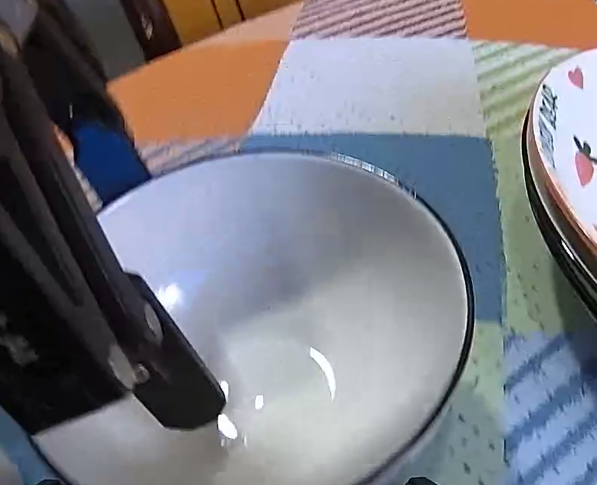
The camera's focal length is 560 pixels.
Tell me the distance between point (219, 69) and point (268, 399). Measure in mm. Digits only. 252
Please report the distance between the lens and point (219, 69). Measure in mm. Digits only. 359
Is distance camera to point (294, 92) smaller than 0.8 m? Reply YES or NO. YES
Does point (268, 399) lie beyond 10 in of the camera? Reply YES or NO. NO
